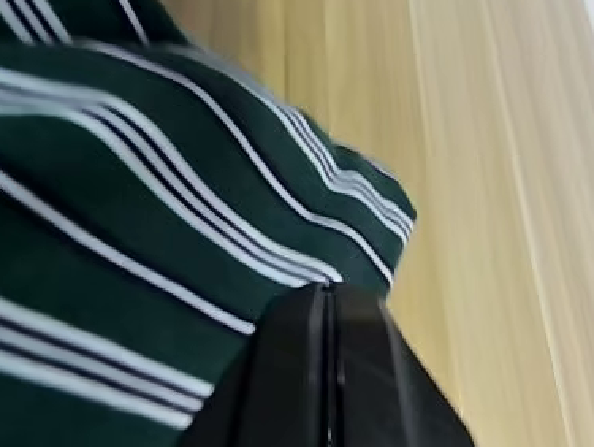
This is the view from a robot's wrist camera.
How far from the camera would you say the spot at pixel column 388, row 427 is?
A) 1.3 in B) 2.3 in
B
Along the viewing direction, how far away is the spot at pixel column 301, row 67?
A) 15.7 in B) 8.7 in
B
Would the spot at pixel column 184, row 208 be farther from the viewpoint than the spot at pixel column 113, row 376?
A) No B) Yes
B
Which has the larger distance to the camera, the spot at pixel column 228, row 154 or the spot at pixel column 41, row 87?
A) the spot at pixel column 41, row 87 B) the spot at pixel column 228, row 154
B
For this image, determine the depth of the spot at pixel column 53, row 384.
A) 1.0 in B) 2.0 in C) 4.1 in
C
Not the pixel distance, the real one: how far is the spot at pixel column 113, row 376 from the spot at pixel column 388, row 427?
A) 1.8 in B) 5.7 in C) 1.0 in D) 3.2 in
D
